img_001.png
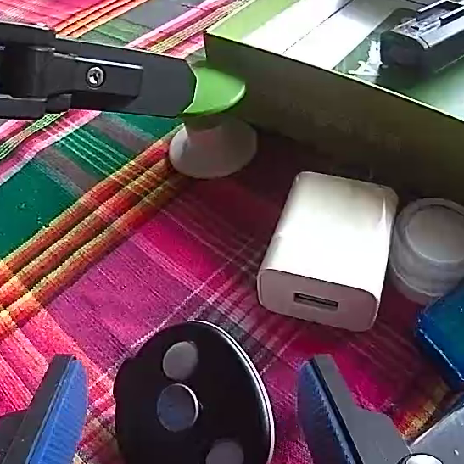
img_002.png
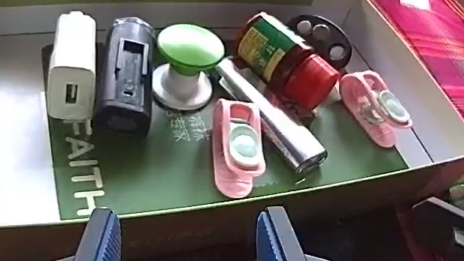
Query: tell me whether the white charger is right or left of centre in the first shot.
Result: right
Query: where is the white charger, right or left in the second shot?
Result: left
